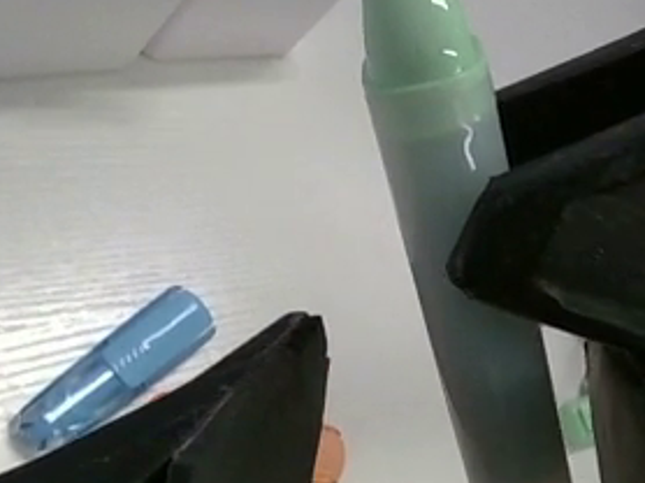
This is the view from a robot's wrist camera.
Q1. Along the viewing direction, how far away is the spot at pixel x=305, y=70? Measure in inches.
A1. 19.6 in

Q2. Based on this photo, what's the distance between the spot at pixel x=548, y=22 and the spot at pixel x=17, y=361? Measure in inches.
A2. 18.5 in

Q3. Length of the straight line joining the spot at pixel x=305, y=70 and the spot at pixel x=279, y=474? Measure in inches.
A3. 15.5 in

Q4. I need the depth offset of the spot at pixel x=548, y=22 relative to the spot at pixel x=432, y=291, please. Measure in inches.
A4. 22.2 in

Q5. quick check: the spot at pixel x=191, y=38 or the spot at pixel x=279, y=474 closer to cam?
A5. the spot at pixel x=279, y=474

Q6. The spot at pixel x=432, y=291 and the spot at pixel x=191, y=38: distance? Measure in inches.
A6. 14.0 in

